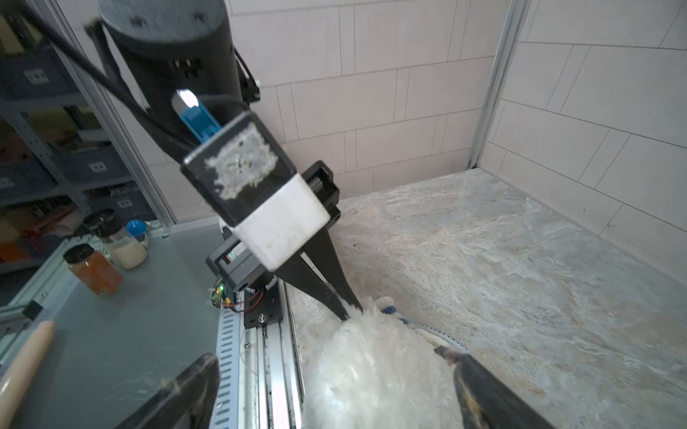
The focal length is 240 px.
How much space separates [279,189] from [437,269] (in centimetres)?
50.6

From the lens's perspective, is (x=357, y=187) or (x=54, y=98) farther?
(x=54, y=98)

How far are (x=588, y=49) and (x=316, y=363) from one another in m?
0.816

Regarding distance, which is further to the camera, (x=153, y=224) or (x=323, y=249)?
(x=153, y=224)

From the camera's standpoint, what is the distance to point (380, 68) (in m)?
0.642

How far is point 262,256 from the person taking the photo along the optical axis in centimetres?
8.4

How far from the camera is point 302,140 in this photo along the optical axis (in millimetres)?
690

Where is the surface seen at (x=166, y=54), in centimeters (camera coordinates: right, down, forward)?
(-7.6, -7.7, 11.2)

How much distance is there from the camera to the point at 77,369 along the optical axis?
1.351ft

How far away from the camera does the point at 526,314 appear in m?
0.427

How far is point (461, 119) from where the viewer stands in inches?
30.74

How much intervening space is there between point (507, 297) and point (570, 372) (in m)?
0.127

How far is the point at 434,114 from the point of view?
0.749m

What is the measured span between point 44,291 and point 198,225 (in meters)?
0.344

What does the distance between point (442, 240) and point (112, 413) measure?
26.44 inches

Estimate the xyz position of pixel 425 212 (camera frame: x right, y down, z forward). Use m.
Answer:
(0.259, -0.048, 0.661)

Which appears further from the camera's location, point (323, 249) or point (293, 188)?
point (323, 249)

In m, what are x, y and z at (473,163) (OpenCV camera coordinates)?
(0.509, -0.226, 0.862)

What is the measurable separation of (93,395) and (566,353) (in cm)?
74.6

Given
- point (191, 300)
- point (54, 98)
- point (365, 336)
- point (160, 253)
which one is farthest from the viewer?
point (54, 98)

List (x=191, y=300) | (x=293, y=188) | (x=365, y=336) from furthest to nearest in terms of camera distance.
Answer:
(x=191, y=300)
(x=365, y=336)
(x=293, y=188)

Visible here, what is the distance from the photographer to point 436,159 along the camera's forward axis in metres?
0.843

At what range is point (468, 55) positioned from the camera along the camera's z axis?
67.6 cm
